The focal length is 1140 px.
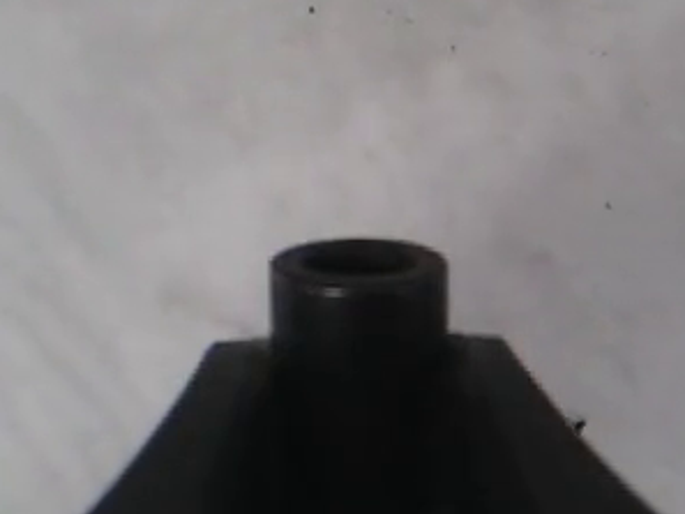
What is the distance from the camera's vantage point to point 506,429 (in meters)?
0.096

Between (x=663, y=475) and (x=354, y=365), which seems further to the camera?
(x=663, y=475)

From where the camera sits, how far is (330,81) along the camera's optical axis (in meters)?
0.235

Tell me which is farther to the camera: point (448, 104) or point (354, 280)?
point (448, 104)

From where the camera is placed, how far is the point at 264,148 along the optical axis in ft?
0.771

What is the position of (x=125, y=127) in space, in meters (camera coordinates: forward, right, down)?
(0.232, -0.044, -0.026)

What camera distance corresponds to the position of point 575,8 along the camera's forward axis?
0.238 meters

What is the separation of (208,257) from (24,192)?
39 mm

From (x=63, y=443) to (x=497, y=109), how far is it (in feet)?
0.367

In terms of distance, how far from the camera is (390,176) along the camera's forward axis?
23.8 cm

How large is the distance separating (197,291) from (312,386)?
131mm

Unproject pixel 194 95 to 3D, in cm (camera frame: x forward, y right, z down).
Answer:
(23.2, -3.0, -3.3)

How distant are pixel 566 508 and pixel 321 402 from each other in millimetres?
30

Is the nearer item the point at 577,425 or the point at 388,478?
the point at 388,478

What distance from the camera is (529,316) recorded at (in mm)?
244

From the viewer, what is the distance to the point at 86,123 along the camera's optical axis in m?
0.231

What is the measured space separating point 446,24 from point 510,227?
4.5 cm

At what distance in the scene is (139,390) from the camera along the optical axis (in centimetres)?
23.8

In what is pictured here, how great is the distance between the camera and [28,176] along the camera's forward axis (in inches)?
9.09

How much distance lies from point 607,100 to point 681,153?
20 mm

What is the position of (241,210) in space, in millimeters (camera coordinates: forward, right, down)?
(236, -21, -10)
